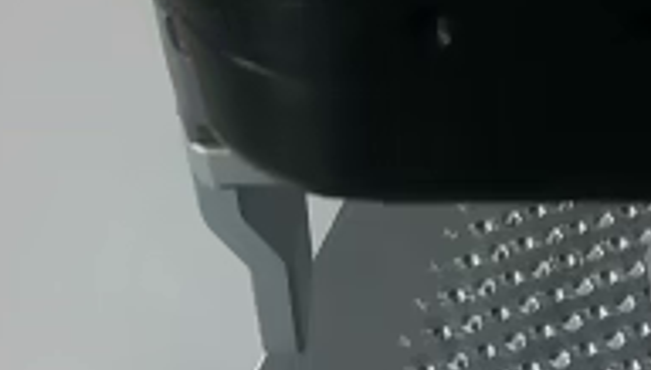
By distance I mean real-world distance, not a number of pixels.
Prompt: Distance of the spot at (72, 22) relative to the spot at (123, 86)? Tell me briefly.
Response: It's about 4.5cm.

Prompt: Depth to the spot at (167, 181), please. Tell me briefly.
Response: It's 45.6cm away.

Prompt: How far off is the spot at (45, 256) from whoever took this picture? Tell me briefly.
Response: The spot at (45, 256) sits about 42.6cm away.

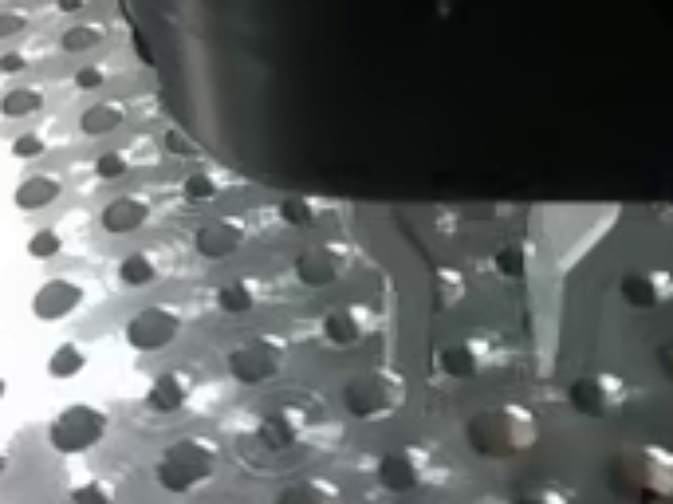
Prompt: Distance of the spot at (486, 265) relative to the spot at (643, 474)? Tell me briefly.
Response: It's about 4.4cm.

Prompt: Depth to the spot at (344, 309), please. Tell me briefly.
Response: It's 18.5cm away.

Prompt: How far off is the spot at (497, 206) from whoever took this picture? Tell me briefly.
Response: The spot at (497, 206) sits about 18.9cm away.

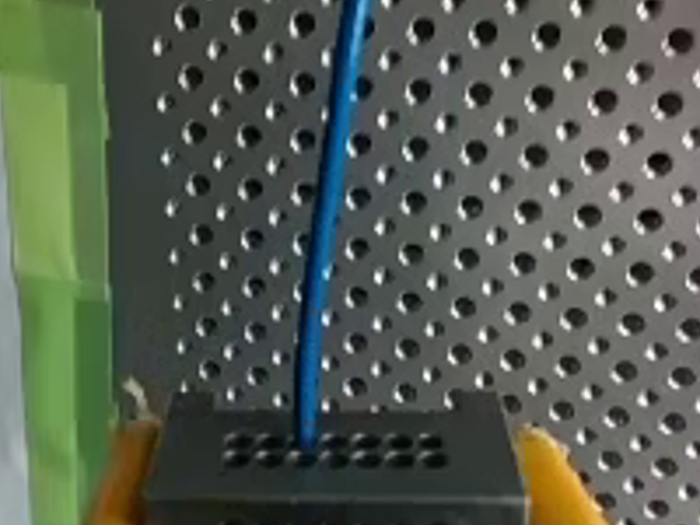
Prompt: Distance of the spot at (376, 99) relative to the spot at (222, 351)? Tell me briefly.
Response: It's about 12.4cm.

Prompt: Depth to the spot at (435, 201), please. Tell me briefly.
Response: It's 37.6cm away.

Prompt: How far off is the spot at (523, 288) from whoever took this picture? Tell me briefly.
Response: The spot at (523, 288) sits about 38.5cm away.

